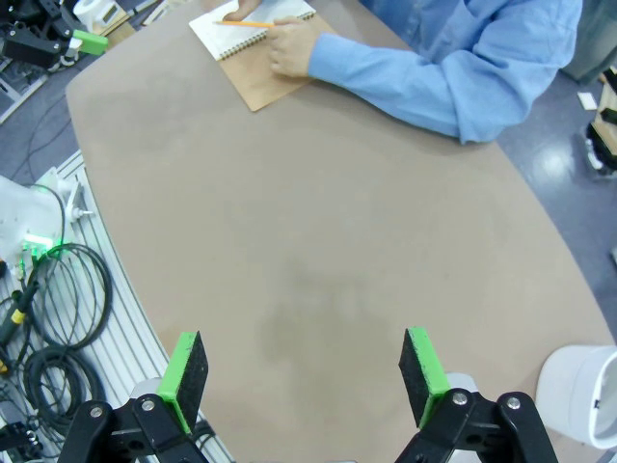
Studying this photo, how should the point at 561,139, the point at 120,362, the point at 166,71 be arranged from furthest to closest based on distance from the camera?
1. the point at 561,139
2. the point at 120,362
3. the point at 166,71

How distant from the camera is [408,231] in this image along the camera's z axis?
47.3 centimetres

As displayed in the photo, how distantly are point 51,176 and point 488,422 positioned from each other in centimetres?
92.3

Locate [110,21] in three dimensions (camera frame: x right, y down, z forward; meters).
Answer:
(-1.059, -1.171, 1.390)

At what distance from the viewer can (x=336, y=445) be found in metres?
0.42

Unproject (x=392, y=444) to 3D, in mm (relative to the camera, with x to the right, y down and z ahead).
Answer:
(114, 276, 413)

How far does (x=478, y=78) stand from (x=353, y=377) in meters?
0.45

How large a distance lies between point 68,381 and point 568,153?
2159 millimetres

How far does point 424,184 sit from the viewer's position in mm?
485

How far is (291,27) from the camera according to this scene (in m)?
0.46

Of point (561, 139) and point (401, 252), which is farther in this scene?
point (561, 139)

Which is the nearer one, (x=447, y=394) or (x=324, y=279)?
(x=447, y=394)

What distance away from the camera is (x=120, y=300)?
622 millimetres

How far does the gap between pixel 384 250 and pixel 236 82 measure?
363 mm

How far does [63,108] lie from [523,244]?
2454 millimetres

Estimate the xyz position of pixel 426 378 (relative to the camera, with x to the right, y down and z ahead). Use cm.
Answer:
(3.9, 4.5, 10.5)

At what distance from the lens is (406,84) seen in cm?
44.6

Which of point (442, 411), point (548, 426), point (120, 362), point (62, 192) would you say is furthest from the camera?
point (62, 192)

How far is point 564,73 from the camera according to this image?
4.978ft

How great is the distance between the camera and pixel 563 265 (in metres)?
0.45

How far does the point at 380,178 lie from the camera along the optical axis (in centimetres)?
49.0

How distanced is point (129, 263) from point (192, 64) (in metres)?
0.37
